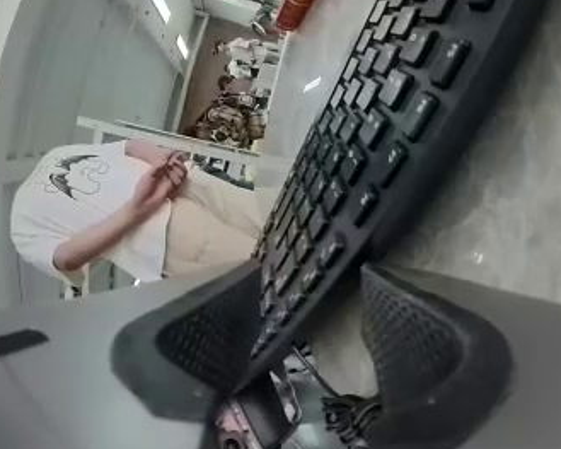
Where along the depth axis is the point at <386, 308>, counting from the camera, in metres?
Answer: 0.084
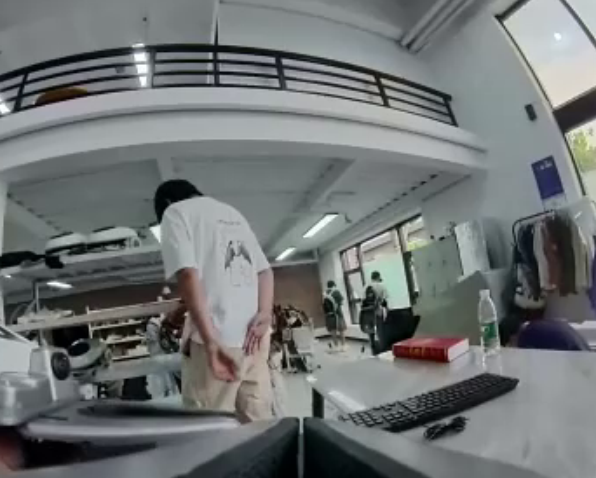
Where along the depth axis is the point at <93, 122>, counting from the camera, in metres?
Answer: 1.698
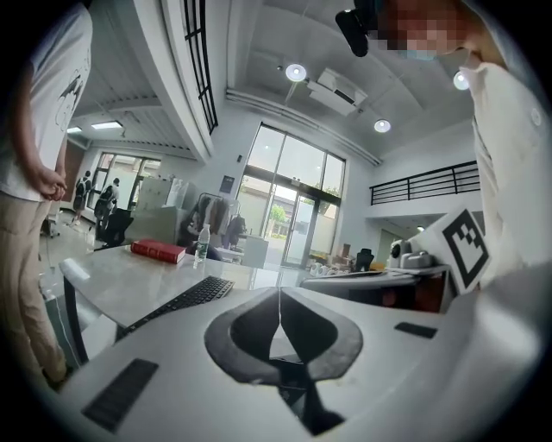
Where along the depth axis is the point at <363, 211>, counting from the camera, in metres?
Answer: 4.200
